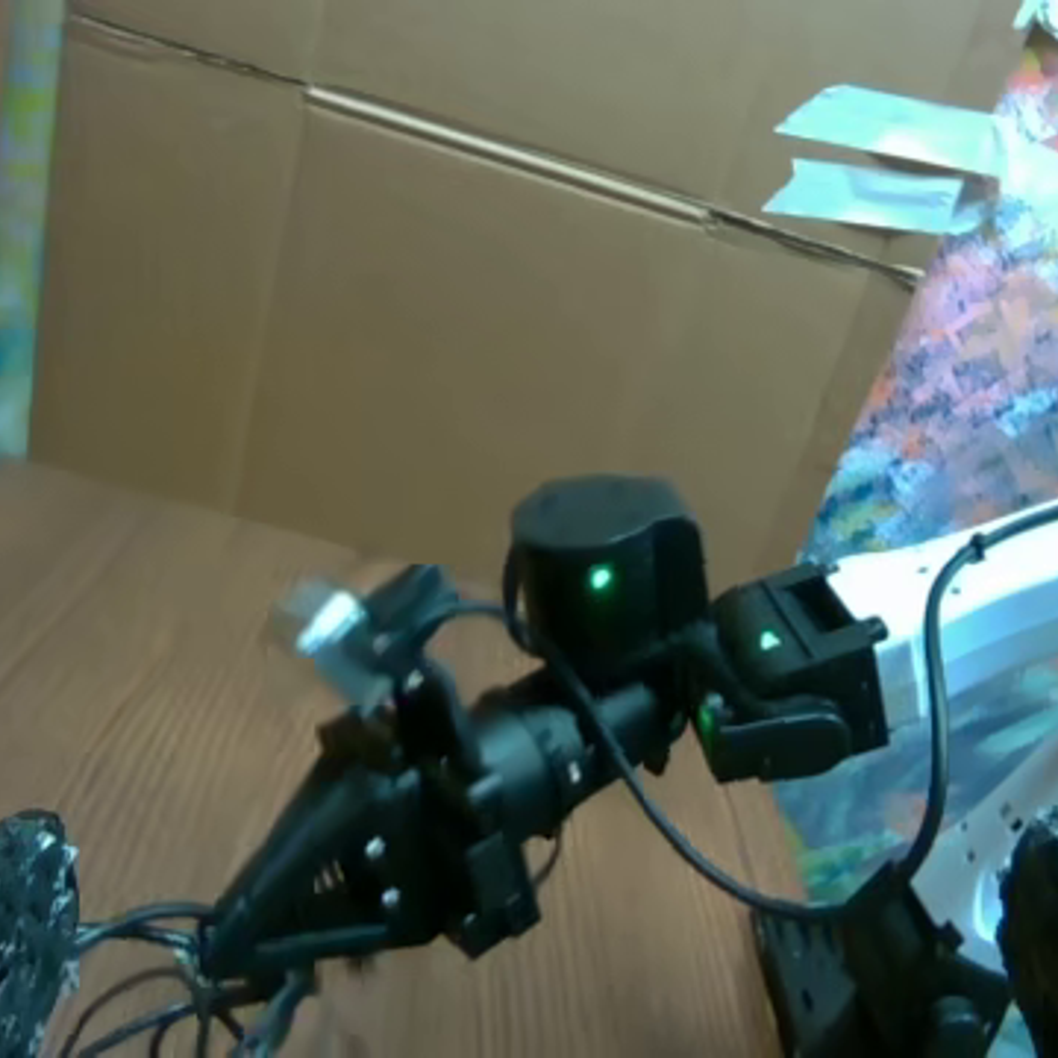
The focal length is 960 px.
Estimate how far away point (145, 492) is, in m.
1.00
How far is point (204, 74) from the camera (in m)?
0.84
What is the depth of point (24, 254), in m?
0.90
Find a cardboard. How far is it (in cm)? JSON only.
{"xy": [427, 289], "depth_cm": 91.4}
